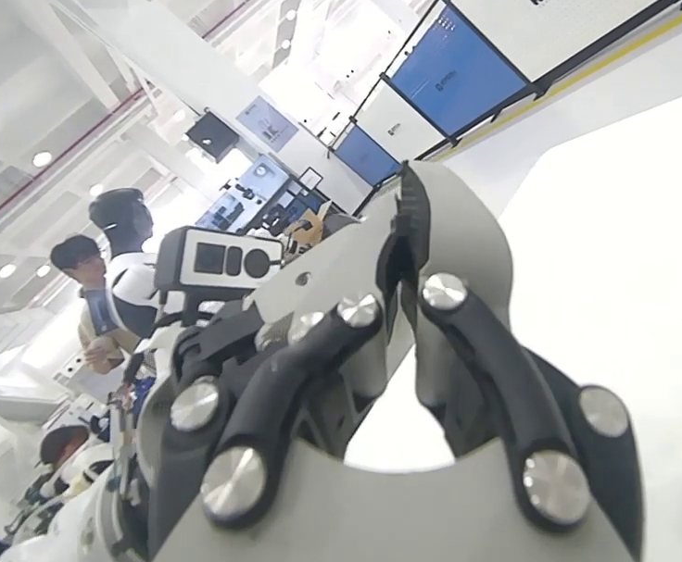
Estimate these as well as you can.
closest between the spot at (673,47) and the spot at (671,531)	spot at (671,531)
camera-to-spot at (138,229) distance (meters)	1.73
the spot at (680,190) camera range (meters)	0.33
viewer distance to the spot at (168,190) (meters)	7.34
